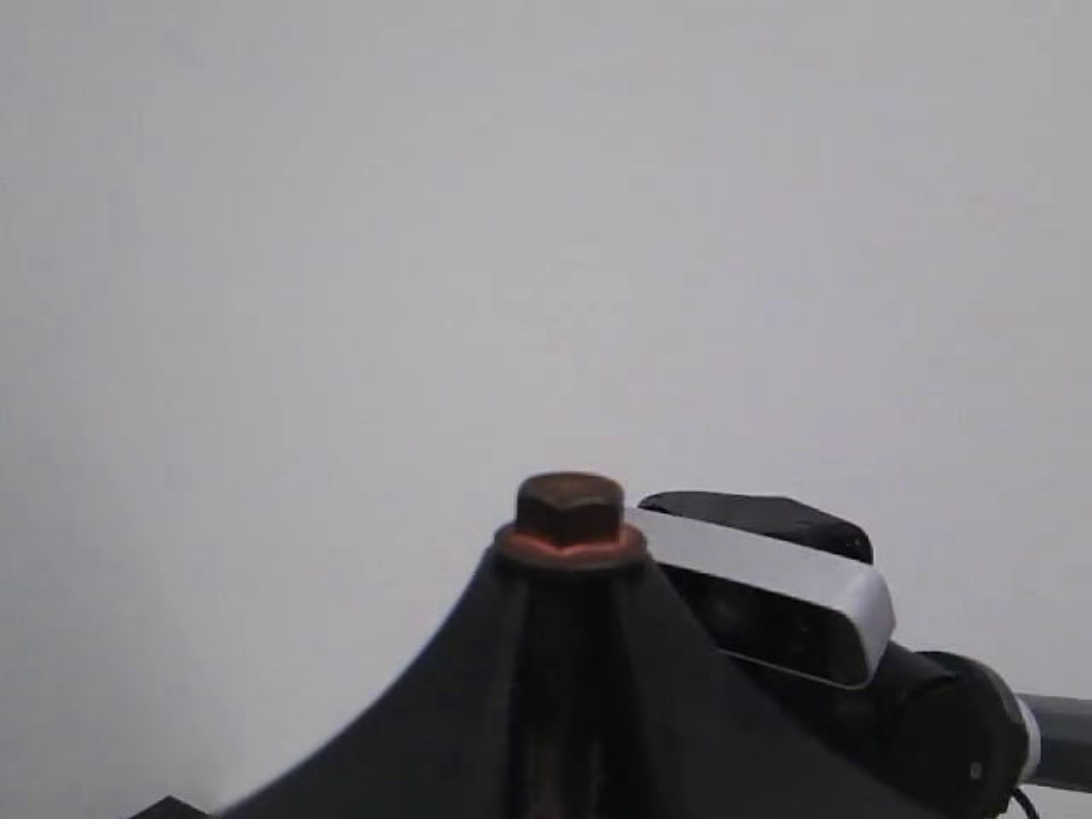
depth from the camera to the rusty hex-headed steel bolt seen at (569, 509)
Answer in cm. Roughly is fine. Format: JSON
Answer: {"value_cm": 10}
